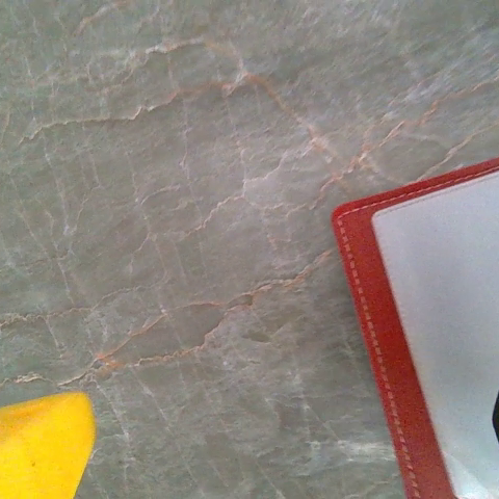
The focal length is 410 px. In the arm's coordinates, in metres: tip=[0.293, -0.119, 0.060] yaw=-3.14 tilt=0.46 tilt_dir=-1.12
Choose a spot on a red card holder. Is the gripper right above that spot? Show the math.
Red card holder: at (424, 473)
Spot straight below the gripper: (325, 343)
Error right in the picture: about 0.034 m
Error up in the picture: about -0.043 m
Picture right, in the arm's axes = (cos(yaw), sin(yaw)) = (cos(-3.14), sin(-3.14)) = (-1.000, -0.002)
Picture up, in the arm's axes = (-sin(yaw), cos(yaw)) = (0.002, -1.000)
Move = error right * picture right + error up * picture up = 0.034 * (-1.000, -0.002) + (-0.043) * (0.002, -1.000) = (-0.034, 0.043) m
Target = tip + move = (0.293, -0.119) + (-0.034, 0.043) = (0.259, -0.076) m
Length of the move = sqrt((-0.034)^2 + 0.043^2) = 0.055 m
Lined up (within 0.02 m)? 0.055 >= 0.02, so no
